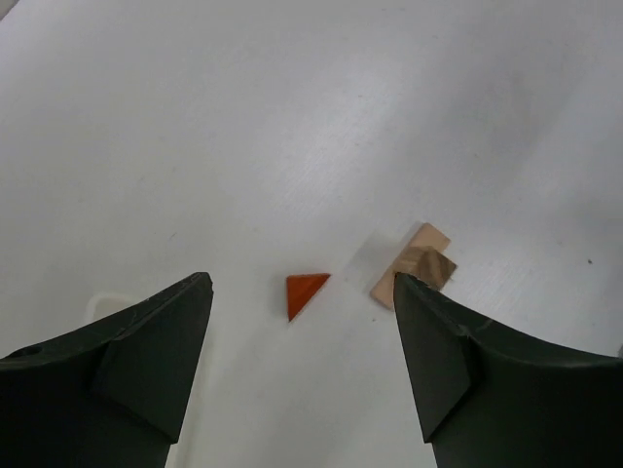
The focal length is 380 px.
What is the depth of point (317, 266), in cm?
38.0
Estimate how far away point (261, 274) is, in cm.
37.8
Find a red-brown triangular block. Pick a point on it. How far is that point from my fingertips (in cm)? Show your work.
Where the fingertips would meet: at (299, 281), depth ≈ 14.9 cm
Red-brown triangular block: at (302, 287), depth ≈ 35.0 cm
Forward = object depth − fingertip depth = 35.0 − 14.9 = 20.1 cm
Right of the fingertips ≈ -0.5 cm
Down from the fingertips ≈ 2.7 cm
Total distance = √(forward² + right² + down²) = √(20.1² + (-0.5)² + 2.7²) = 20.3 cm
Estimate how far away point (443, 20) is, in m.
0.39
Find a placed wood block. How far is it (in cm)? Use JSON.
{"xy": [429, 236], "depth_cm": 37.1}
